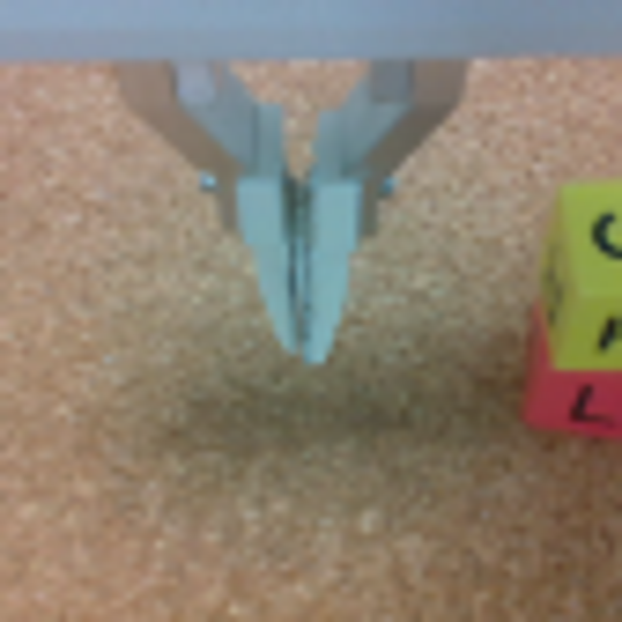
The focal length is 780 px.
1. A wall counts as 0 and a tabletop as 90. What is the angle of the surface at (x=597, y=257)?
84 deg.
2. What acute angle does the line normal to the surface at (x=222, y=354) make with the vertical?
0 deg.
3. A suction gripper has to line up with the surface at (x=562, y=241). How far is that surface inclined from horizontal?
87 deg.
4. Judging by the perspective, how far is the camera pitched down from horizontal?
56 deg.
